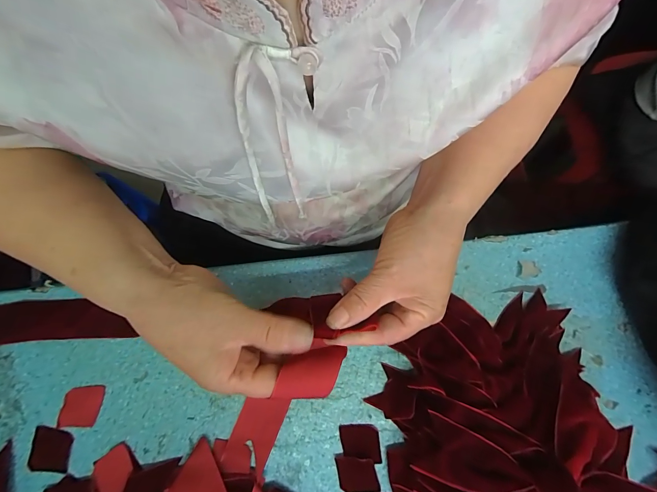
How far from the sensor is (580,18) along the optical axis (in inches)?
6.28

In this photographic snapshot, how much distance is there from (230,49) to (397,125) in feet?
0.33

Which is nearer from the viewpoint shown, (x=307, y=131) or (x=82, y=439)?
(x=307, y=131)

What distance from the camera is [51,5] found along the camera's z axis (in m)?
0.14

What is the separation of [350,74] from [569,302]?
0.32 meters

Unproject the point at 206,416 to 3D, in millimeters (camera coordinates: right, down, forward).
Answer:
(-111, 156, 301)

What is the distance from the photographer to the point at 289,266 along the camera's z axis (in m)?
0.33

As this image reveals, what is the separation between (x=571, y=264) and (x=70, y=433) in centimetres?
50.6

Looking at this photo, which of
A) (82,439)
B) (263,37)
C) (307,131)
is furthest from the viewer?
(82,439)

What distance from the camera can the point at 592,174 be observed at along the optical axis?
2.045 ft

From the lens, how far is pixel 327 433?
29.9 centimetres

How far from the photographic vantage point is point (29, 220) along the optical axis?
0.22m

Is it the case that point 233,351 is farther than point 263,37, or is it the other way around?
point 233,351

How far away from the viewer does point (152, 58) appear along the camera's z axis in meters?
0.16

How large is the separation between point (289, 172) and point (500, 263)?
0.24 m

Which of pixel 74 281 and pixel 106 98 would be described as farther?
pixel 74 281

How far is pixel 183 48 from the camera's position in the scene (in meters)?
0.15

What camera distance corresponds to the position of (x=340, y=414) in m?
0.30

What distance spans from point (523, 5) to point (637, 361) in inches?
13.61

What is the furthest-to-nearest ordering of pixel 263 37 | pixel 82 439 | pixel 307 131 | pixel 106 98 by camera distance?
pixel 82 439
pixel 307 131
pixel 106 98
pixel 263 37

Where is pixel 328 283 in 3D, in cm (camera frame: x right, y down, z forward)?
(0.1, 3.8, 33.0)

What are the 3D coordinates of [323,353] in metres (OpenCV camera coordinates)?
(-0.003, 0.078, 0.237)

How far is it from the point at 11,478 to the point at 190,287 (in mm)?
258
